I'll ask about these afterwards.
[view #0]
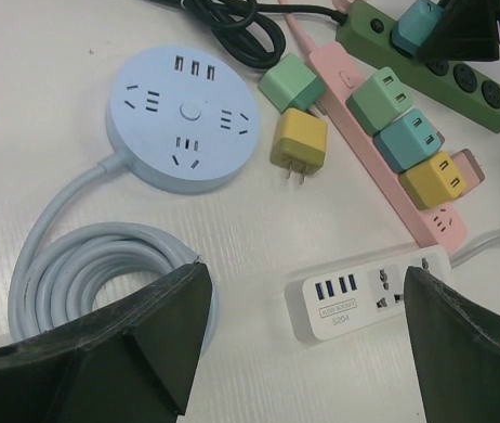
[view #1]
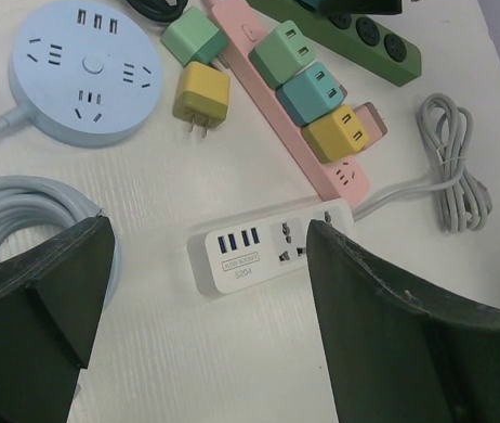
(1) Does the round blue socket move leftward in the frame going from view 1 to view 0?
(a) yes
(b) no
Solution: (b)
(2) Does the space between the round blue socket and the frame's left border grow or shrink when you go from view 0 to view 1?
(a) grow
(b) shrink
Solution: (b)
